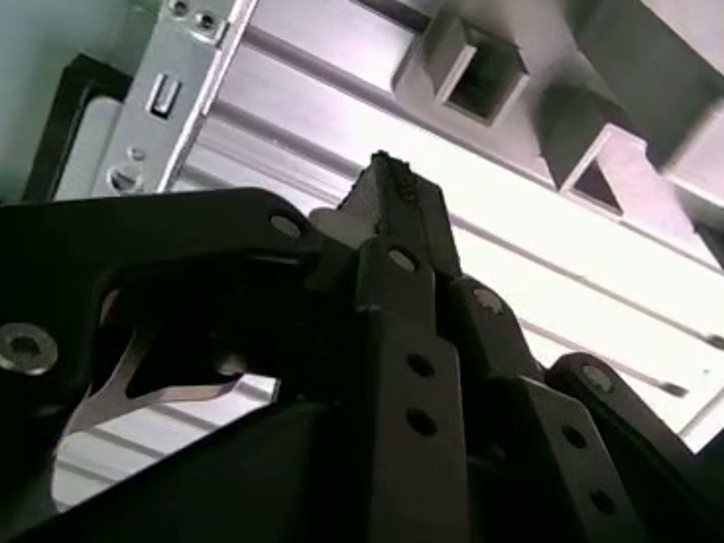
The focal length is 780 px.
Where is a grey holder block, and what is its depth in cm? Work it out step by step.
Pixel: (715, 142)
Endpoints: (641, 134), (706, 61)
Size in pixels = √((706 - 641)² + (134 - 61)²) = 98 px
Actual size ≈ 2.9 cm
Depth = focal length · actual size / size in pixels = 780 · 2.9 / 98 = 23.1 cm
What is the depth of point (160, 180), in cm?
20.7
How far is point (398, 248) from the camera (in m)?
0.127
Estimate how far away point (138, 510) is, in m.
0.069
